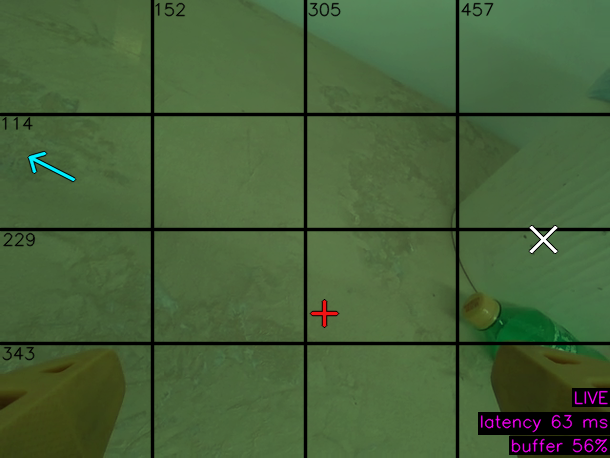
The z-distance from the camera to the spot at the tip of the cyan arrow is 25.4 cm.
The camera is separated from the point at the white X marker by 34.3 cm.
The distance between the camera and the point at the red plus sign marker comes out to 29.8 cm.
